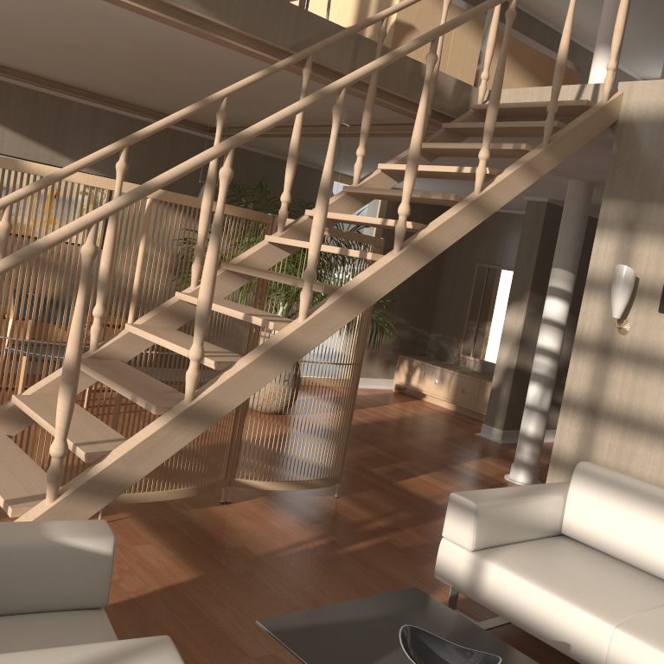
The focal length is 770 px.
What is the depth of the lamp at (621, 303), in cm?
397.4
